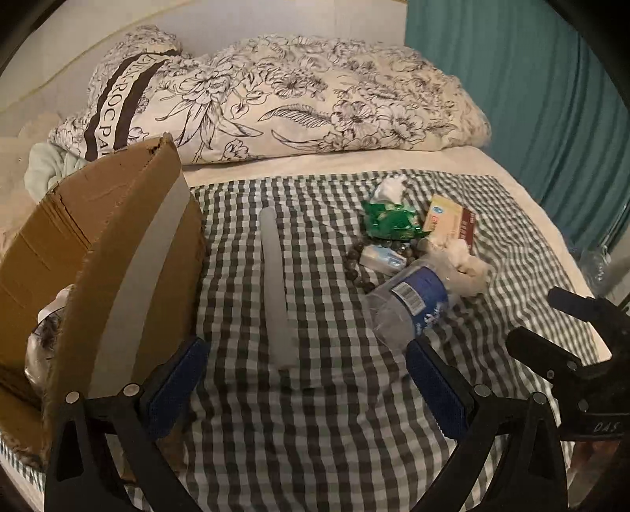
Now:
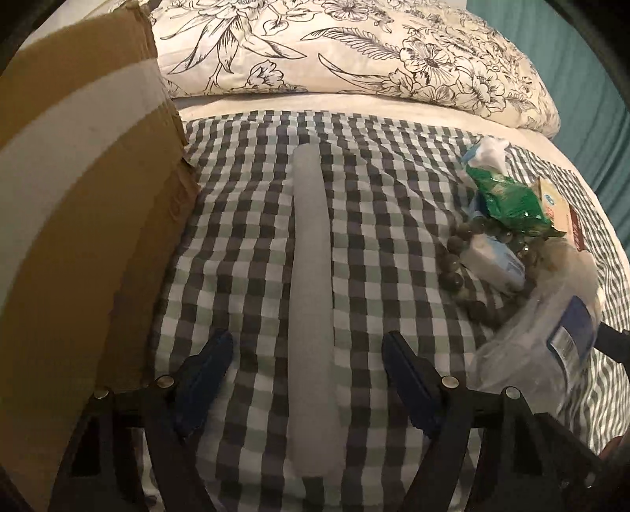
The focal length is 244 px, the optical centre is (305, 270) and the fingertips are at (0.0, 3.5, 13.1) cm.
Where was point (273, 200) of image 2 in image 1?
[250, 244]
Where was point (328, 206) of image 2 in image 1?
[280, 244]
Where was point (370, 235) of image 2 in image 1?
[304, 257]
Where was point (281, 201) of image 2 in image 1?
[255, 244]
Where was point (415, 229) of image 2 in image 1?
[330, 250]
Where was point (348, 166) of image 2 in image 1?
[292, 218]
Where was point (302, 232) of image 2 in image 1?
[267, 259]
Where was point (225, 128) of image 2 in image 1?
[215, 198]
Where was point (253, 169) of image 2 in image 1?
[236, 225]
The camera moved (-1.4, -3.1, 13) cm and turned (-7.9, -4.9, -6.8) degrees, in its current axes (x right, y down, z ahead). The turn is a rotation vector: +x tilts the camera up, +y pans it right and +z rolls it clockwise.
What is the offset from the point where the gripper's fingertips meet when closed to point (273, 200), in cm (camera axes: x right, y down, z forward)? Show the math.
In image 1: (250, 244)
Lens distortion: small
Corrected for the turn = (250, 244) rotated by (7.9, 4.9, 6.8) degrees = (276, 205)
Disparity in y = 205 - 200 = 5 px, too small to triangulate
Depth ≈ 16.2 cm
Right of the camera ≈ -2.2 cm
Down from the camera ≈ -4.8 cm
Offset = (right, down, depth) - fingertips = (-2.2, -4.8, 16.2) - (0.0, 3.5, 13.1) = (-2.2, -8.3, 3.1) cm
Between the fingers? no
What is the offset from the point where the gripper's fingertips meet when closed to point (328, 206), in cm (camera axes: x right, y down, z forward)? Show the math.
In image 1: (280, 244)
Lens distortion: too large to triangulate
Depth ≈ 15.9 cm
Right of the camera = (x - centre x) · depth / focal length = (328 - 305) · 15.9 / 244 = 1.5 cm
Down from the camera = (y - centre y) · depth / focal length = (206 - 270) · 15.9 / 244 = -4.2 cm
Offset = (right, down, depth) - fingertips = (1.5, -4.2, 15.9) - (0.0, 3.5, 13.1) = (1.5, -7.7, 2.8) cm
Between the fingers? no
